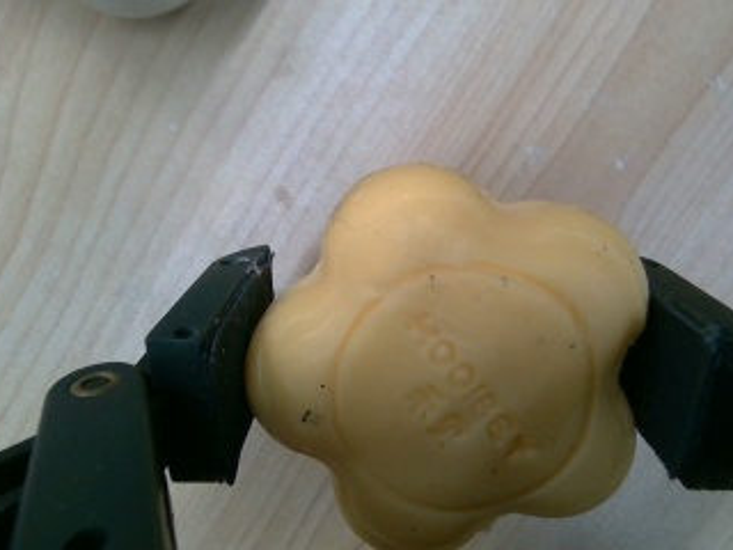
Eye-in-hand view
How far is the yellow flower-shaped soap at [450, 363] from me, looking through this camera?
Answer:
approx. 64 mm
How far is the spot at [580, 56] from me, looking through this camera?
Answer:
approx. 110 mm
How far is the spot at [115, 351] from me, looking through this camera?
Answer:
approx. 127 mm
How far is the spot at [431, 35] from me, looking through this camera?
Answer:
approx. 111 mm
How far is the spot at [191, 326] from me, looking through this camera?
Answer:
approx. 70 mm
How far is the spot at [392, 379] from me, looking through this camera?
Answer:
approx. 65 mm
